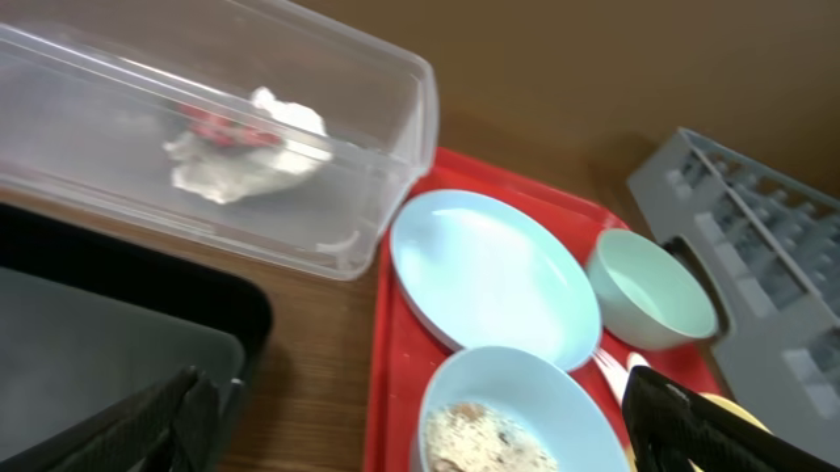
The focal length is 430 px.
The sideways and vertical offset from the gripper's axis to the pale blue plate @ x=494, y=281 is 6.3 centimeters right and 12.0 centimeters down.
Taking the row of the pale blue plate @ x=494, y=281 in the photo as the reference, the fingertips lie below it.
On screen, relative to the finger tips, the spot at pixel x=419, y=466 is lower.
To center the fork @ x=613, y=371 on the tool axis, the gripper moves 15.0 centimeters right and 16.5 centimeters down.
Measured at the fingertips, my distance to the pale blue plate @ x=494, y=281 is 27.4 centimeters.
